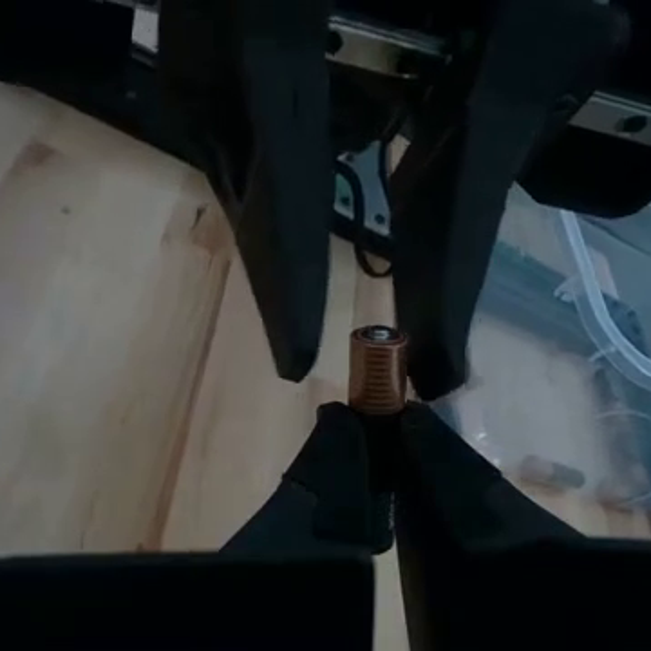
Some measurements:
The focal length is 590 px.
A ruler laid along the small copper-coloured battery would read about 15 millimeters.
